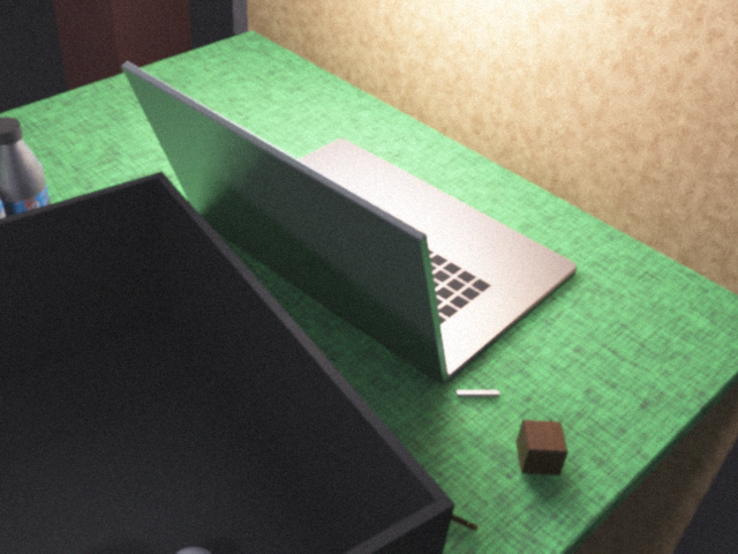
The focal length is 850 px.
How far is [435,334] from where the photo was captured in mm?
717

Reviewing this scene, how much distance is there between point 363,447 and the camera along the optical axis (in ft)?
1.828

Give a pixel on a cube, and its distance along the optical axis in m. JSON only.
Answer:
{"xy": [541, 447], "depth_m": 0.709}

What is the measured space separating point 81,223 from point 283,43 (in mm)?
691

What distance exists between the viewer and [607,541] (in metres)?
1.262

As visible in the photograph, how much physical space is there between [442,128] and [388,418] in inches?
20.03

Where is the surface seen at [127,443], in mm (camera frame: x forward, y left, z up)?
(713, 206, -142)

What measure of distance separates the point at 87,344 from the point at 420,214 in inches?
15.88

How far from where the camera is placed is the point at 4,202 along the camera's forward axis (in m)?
0.797

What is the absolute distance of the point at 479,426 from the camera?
2.505ft

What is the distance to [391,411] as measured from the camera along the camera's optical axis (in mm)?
768

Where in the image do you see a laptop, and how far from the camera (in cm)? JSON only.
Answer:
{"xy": [358, 234], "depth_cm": 67.9}

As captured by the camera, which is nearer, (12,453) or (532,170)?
(12,453)

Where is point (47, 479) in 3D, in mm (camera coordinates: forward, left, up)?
(679, 261, -165)

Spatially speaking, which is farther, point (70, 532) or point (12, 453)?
point (12, 453)

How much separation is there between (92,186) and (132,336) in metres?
0.269

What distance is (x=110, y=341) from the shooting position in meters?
0.801

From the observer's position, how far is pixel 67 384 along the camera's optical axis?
0.757 m
